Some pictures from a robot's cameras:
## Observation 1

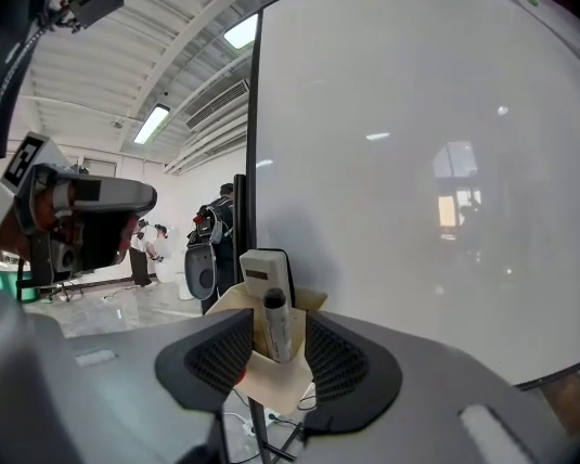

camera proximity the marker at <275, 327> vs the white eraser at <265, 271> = the marker
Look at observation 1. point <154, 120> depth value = 157 cm
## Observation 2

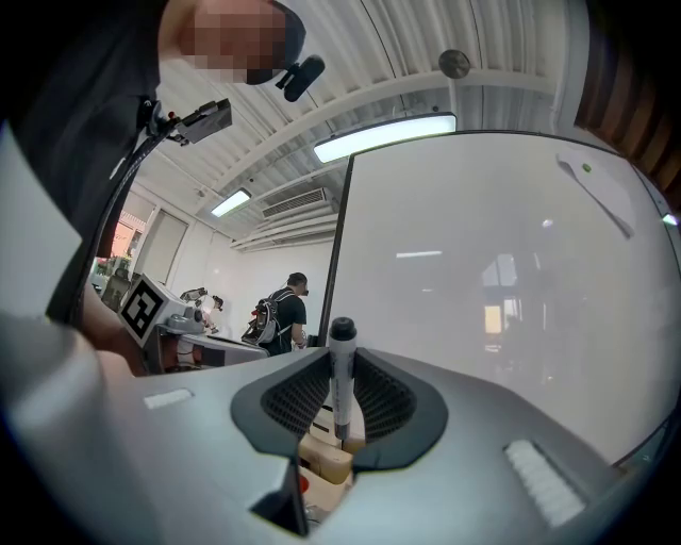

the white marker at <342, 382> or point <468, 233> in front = the white marker at <342, 382>
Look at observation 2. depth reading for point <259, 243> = 327 cm
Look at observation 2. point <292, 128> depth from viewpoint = 115 cm
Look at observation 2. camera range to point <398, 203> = 34 cm
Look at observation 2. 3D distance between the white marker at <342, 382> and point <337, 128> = 186 cm
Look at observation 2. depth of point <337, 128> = 126 cm
